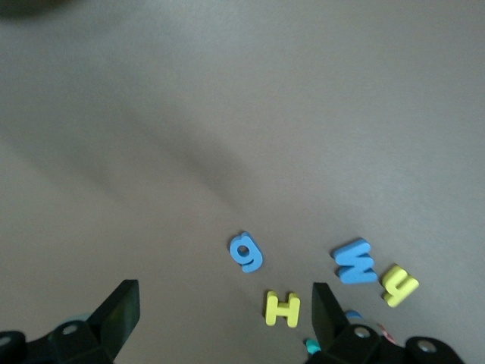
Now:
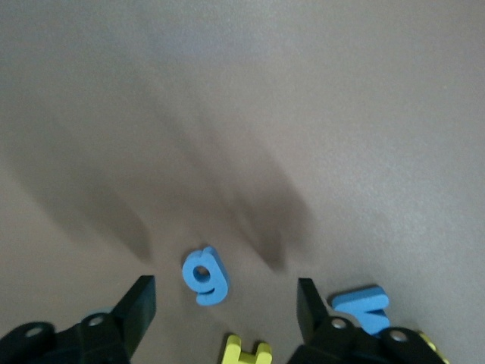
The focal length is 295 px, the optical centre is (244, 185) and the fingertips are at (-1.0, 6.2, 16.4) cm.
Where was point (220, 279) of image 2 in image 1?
[257, 252]
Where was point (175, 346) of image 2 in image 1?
[231, 306]
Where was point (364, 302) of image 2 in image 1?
[354, 250]
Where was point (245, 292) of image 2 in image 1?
[274, 258]
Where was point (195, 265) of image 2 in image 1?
[238, 245]
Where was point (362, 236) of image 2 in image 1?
[345, 206]
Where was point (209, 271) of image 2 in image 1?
[248, 248]
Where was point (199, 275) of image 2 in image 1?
[242, 252]
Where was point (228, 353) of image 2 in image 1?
[269, 304]
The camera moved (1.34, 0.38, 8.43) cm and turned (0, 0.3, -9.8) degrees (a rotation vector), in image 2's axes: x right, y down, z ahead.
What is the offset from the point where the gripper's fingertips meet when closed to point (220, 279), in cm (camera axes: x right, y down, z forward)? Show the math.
In image 1: (257, 252)
Lens distortion: small
With the camera's turn undone = (257, 252) rotated by (0, -0.3, 9.8) degrees = (244, 253)
Shift in y = 253 - 279 = -26 px
Pixels from centre = 253 - 185 = 68 px
Depth = (focal length * move down - pixels from centre * move ahead) / shift = (295 * 0.38 - 68 * 8.43) / (-26) = (112.1 - 573.24) / (-26) = -461.14 / (-26) = 17.7 cm
Right of the camera = (x - centre x) * depth / focal length = (220 - 244) * 17.7 / 295 = -1.4 cm
Down from the camera = (y - centre y) * depth / focal length = (279 - 185) * 17.7 / 295 = 5.6 cm
From the fingertips = (right, down, depth) - fingertips = (-1.4, 5.6, 17.7) - (-1.0, 6.2, 16.4) = (-0.4, -0.6, 1.3) cm
Would closing now pinch that exact spot? maybe
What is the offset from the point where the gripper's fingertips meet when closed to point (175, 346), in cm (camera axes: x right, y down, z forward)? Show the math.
In image 1: (231, 306)
Lens distortion: small
With the camera's turn undone = (231, 306) rotated by (0, -0.3, 9.8) degrees = (209, 302)
Shift in y = 302 - 346 = -44 px
Pixels from centre = 302 - 185 = 117 px
Depth = (focal length * move down - pixels from centre * move ahead) / shift = (295 * 0.38 - 117 * 8.43) / (-44) = (112.1 - 986.31) / (-44) = -874.21 / (-44) = 19.9 cm
Right of the camera = (x - centre x) * depth / focal length = (175 - 244) * 19.9 / 295 = -4.7 cm
Down from the camera = (y - centre y) * depth / focal length = (346 - 185) * 19.9 / 295 = 10.9 cm
From the fingertips = (right, down, depth) - fingertips = (-4.7, 10.9, 19.9) - (-1.0, 6.2, 16.4) = (-3.7, 4.7, 3.5) cm
Would closing now pinch that exact spot? no
